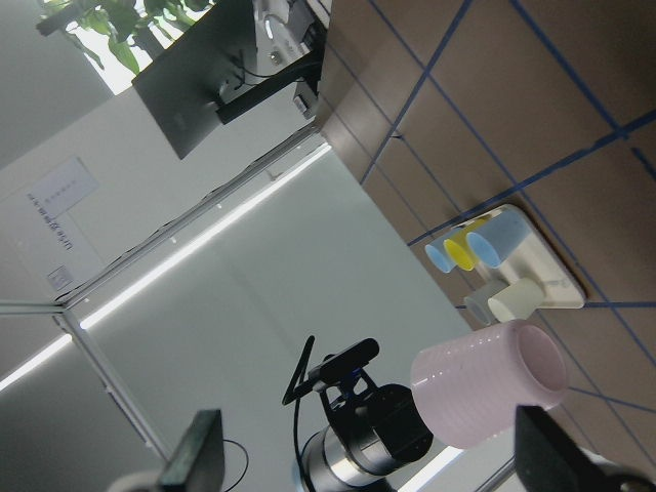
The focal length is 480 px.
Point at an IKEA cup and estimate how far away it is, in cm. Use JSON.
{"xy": [497, 238], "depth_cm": 78.6}
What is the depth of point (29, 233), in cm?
245.1
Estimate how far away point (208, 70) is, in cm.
111.0
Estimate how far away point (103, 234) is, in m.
2.501
